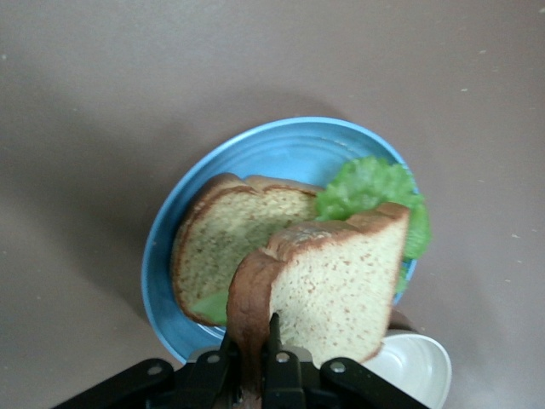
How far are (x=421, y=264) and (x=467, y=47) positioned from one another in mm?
177

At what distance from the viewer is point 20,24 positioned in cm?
15.1

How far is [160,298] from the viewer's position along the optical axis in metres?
0.20

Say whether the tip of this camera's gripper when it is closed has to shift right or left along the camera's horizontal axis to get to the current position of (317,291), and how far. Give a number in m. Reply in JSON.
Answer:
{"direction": "right", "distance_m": 0.031}

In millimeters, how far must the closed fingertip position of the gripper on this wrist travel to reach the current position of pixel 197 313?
50

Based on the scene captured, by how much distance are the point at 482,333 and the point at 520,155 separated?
0.20 m

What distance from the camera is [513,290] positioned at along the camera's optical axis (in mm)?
359

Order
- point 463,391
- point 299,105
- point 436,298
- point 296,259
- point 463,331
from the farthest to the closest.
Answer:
point 463,391, point 463,331, point 436,298, point 299,105, point 296,259

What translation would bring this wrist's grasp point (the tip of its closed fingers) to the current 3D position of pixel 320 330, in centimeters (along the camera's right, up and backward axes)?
(3.4, -0.1, -0.5)

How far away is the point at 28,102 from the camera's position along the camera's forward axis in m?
0.16

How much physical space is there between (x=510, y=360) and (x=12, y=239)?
1.699ft

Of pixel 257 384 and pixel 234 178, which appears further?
pixel 234 178

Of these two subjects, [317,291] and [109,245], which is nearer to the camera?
[317,291]

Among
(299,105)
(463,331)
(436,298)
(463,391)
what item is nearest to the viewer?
(299,105)

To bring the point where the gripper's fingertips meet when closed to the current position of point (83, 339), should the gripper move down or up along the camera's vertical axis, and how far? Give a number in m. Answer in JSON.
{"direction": "down", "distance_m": 0.025}

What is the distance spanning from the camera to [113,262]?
0.20 metres

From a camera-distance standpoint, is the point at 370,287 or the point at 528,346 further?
the point at 528,346

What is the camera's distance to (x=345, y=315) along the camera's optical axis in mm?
177

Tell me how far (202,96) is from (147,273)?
4.24 inches

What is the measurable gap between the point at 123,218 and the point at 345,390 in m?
0.16

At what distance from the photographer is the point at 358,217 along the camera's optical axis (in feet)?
0.60

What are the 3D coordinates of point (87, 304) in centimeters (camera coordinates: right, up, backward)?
(-12.0, -6.1, -20.9)

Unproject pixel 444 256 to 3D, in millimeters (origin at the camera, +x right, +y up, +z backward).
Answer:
(157, -45, -303)

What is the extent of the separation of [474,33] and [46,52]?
0.27 meters

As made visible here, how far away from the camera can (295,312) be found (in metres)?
0.16

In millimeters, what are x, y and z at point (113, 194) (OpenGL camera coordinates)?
(-94, 8, -190)

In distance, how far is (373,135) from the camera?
21.1 centimetres
